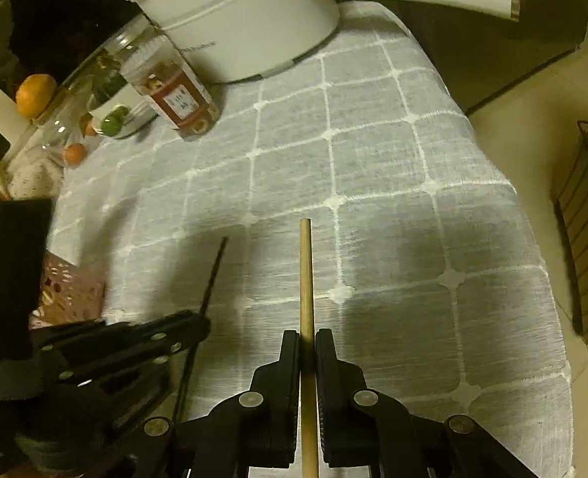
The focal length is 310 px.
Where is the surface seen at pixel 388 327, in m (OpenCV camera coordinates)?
(0.057, 0.053, 0.173)

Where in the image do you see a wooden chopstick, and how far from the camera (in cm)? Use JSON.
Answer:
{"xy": [306, 279], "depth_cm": 13.6}

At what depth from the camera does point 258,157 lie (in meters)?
0.276

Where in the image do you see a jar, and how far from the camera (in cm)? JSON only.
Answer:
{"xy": [175, 89], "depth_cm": 26.8}

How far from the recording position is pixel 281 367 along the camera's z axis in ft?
0.305

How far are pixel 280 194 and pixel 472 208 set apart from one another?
0.480 feet

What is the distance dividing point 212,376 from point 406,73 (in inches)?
12.38

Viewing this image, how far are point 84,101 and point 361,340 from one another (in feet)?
1.916

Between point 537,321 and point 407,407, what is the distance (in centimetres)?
9.5

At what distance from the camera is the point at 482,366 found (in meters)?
0.140

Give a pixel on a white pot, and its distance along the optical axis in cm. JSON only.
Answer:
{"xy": [247, 24], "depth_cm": 26.1}

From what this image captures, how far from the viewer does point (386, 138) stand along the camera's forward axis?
232mm

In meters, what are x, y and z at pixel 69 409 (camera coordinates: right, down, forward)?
(-0.084, 0.060, 0.078)

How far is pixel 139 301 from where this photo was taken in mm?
256

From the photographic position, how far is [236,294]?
223 millimetres

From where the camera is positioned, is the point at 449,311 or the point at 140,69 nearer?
the point at 449,311

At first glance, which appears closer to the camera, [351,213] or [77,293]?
[351,213]

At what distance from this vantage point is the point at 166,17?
0.245 metres

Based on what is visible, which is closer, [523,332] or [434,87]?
[523,332]

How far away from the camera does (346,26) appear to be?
0.329 meters
